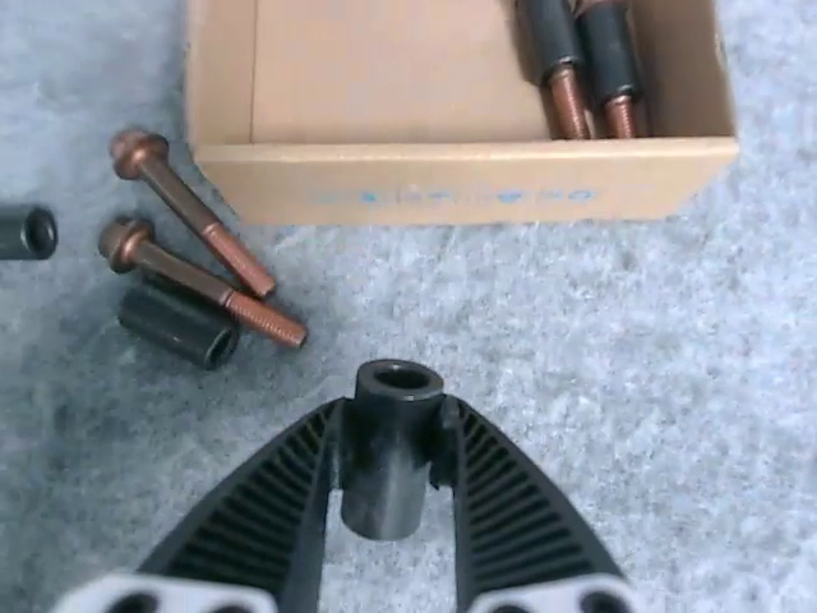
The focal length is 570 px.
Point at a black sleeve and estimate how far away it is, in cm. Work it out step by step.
Position in the image: (389, 454)
Edge pixels: (378, 539), (402, 360)
Apparent span = √((402 - 378)² + (539 - 360)²) = 181 px
Real span ≈ 3.9 cm
Distance from the camera = focal length · real span / apparent span = 570 · 3.9 / 181 = 12.3 cm
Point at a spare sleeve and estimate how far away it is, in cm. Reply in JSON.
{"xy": [180, 326], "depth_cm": 18.4}
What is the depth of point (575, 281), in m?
0.203
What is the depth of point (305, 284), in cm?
20.2
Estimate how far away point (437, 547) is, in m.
0.180
